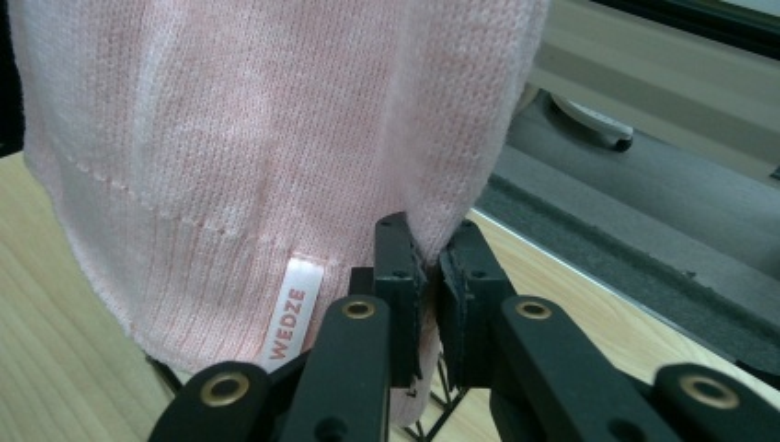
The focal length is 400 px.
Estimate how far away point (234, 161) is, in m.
0.127
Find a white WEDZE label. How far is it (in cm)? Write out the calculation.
Location: (298, 290)
Edge pixels: (275, 311), (308, 321)
Size in the image = sqrt((308 - 275)^2 + (321 - 311)^2) = 34 px
Physical size ≈ 1.3 cm
Depth = focal length * physical size / size in the image = 400 * 1.3 / 34 = 15.3 cm
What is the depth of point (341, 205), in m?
0.133
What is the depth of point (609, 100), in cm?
114.9
